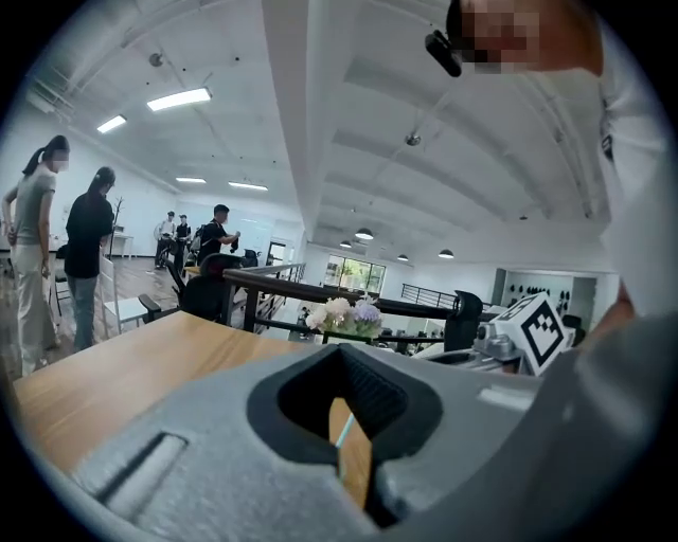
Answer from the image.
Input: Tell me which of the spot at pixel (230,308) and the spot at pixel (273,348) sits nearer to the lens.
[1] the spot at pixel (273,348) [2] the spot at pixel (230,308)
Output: [1] the spot at pixel (273,348)
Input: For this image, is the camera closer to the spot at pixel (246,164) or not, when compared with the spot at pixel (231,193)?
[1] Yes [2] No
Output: [1] Yes
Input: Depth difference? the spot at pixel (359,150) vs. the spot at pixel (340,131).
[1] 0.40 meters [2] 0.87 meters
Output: [1] 0.40 meters
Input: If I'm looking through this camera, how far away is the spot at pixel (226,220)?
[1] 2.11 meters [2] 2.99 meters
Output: [1] 2.11 meters
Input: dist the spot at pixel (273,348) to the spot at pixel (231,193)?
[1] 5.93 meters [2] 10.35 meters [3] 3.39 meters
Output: [1] 5.93 meters
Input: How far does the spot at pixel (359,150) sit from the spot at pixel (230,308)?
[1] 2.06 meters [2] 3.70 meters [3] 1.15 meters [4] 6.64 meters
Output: [2] 3.70 meters
